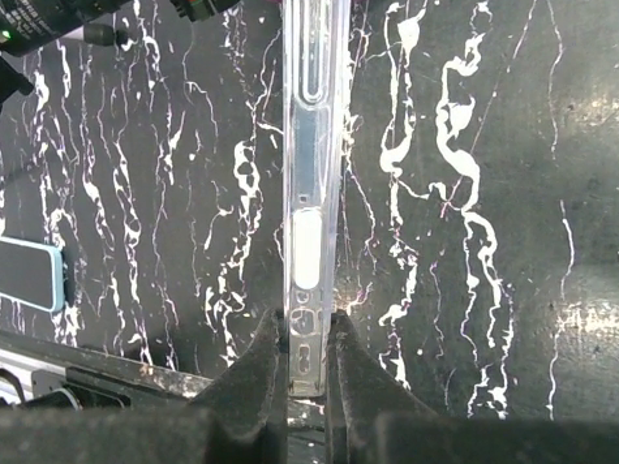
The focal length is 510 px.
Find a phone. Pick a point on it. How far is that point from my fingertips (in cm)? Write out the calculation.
Where the fingertips would meet: at (310, 322), depth ≈ 14.9 cm
Phone: at (26, 267), depth ≈ 61.0 cm
Forward = object depth - fingertip depth = 61.0 - 14.9 = 46.1 cm
Right of the fingertips ≈ -34.7 cm
Down from the fingertips ≈ -0.3 cm
Total distance = sqrt(forward^2 + right^2 + down^2) = sqrt(46.1^2 + (-34.7)^2 + (-0.3)^2) = 57.7 cm
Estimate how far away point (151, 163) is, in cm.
46.7
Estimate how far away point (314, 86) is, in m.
0.101
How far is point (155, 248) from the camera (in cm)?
47.8
